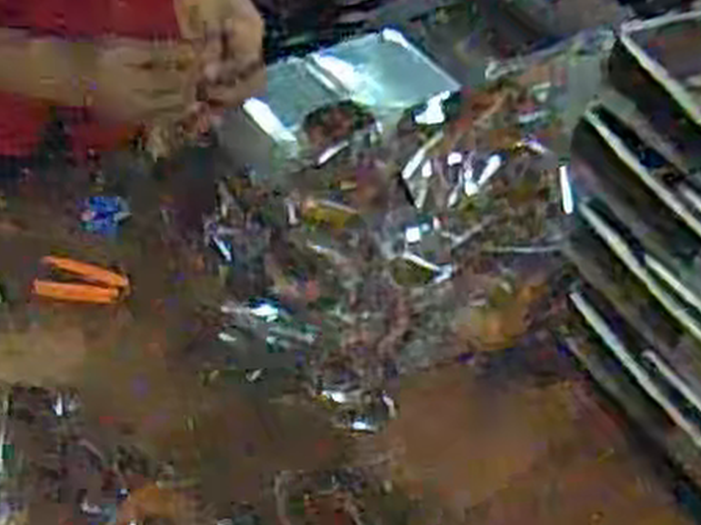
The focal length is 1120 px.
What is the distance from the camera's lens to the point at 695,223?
3.013ft

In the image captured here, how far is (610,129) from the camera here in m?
0.98

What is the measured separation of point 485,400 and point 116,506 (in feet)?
1.12

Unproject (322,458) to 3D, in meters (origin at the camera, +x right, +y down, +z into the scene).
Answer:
(-0.026, 0.176, 1.010)

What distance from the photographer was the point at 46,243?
1.14 m

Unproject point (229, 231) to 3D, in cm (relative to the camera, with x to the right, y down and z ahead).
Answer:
(-12.6, -3.3, 116.8)

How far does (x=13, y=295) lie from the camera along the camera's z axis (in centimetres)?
110.9

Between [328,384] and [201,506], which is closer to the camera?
[201,506]

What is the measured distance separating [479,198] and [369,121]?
0.527 feet

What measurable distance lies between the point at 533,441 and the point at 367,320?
0.19 metres

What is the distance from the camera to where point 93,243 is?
115.5 cm

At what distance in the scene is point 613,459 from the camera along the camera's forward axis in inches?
38.22

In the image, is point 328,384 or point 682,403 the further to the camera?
point 328,384

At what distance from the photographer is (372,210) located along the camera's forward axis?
1.13 m

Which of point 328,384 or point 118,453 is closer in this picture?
point 118,453

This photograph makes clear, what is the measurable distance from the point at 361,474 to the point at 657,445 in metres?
0.24

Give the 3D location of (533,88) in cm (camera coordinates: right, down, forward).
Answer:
(16.3, -15.9, 111.5)

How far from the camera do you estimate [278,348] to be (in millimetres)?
1050

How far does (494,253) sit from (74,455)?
1.389 feet

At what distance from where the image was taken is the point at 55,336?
1056 millimetres

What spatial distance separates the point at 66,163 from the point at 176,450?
13.82 inches
